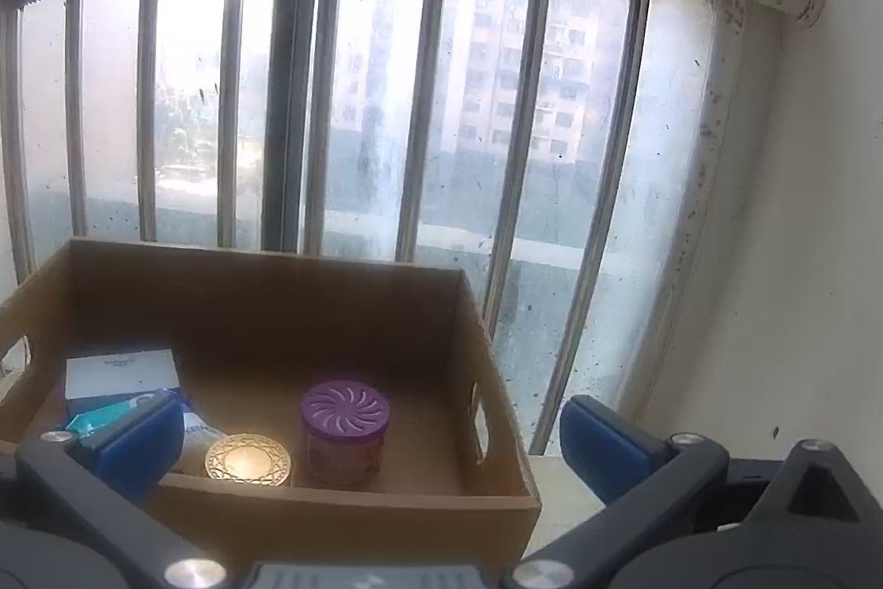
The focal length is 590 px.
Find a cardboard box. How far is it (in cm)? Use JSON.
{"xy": [255, 328], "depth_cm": 59.1}
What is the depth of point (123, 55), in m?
0.79
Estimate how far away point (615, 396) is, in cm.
94.0
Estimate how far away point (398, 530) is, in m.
0.29
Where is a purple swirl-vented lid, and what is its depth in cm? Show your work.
Location: (339, 410)
Opposite edges: (301, 410), (389, 410)
Size in pixels = 389 − 301 = 88 px
Real size ≈ 7.3 cm
Distance = focal length × real size / size in pixels = 590 × 7.3 / 88 = 48.9 cm
